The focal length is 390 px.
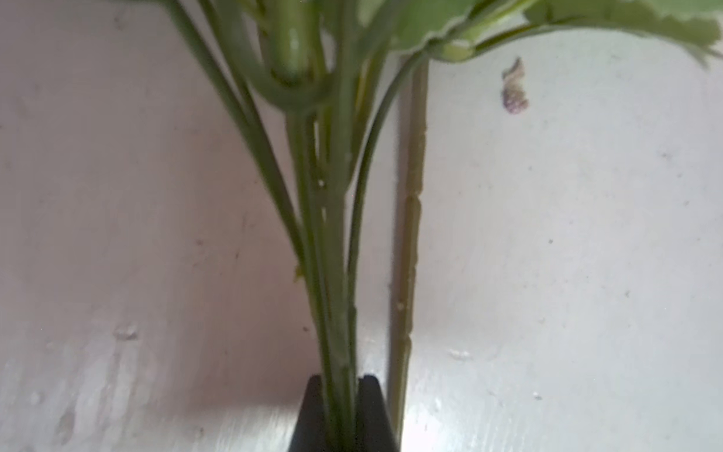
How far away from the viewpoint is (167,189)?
8.4cm

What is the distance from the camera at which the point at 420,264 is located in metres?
0.106

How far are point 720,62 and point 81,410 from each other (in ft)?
0.631

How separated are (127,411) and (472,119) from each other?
10.6 cm

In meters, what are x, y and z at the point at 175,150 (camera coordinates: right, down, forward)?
(-0.041, -0.016, 0.083)

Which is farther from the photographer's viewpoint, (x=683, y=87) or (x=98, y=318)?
(x=683, y=87)

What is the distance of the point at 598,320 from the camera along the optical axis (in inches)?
4.96

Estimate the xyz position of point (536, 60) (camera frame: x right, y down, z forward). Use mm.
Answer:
(46, -41, 102)

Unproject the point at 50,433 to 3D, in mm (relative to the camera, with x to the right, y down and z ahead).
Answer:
(-70, 43, 89)

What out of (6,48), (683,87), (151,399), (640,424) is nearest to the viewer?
(6,48)

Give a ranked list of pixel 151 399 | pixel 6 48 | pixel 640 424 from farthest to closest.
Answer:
1. pixel 640 424
2. pixel 151 399
3. pixel 6 48

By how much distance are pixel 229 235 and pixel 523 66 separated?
0.085 metres

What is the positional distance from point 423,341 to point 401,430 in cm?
2.4

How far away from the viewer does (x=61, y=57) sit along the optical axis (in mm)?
73

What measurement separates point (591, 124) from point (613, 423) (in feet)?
0.294

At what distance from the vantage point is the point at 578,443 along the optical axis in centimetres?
13.4

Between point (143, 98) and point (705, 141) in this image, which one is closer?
point (143, 98)

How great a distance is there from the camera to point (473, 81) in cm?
9.9

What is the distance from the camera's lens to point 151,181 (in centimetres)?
8.3

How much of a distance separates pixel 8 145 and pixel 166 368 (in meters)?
0.056

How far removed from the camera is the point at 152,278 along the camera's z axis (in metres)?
0.088

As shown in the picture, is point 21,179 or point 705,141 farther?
point 705,141

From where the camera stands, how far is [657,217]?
124mm
